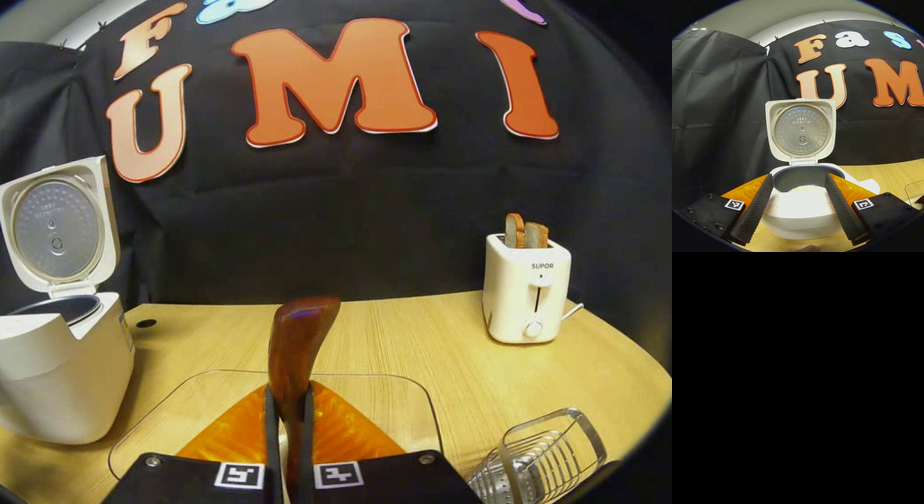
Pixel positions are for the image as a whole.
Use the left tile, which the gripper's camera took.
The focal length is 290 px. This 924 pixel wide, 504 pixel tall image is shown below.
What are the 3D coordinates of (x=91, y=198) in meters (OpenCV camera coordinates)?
(-0.441, -0.122, 0.374)

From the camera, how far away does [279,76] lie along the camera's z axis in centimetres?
55.8

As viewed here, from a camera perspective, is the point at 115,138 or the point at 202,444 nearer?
the point at 202,444

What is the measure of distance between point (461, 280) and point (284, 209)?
49.9 cm

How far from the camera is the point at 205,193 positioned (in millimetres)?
684

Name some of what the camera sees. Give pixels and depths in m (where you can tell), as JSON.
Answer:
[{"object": "clear tray", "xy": [161, 423]}, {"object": "wooden spoon", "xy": [297, 343], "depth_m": 0.104}, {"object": "table", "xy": [426, 352], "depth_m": 0.467}]

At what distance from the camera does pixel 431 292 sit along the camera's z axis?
2.373 ft

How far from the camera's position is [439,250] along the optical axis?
2.237 ft

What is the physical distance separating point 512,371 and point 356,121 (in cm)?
63.4

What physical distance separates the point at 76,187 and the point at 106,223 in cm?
10.6

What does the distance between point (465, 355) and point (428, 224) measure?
0.353 metres

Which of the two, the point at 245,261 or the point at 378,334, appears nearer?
the point at 378,334

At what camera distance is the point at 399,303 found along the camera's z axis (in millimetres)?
697

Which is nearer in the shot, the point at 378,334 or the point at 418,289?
the point at 378,334

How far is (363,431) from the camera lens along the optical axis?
92 mm

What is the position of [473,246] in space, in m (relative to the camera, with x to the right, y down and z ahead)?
(0.353, -0.017, 0.668)

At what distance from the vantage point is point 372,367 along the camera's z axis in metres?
0.442

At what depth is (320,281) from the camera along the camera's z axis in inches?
29.03
